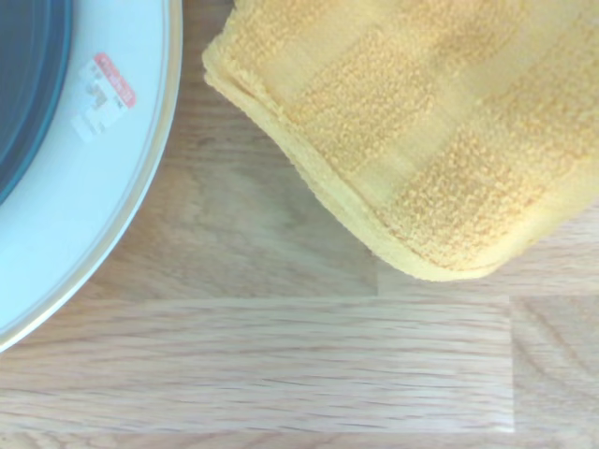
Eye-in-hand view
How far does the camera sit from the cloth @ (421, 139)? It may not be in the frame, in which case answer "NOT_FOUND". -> 172 millimetres
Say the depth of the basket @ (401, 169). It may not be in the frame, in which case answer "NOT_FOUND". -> NOT_FOUND
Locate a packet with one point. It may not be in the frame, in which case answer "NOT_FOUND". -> NOT_FOUND
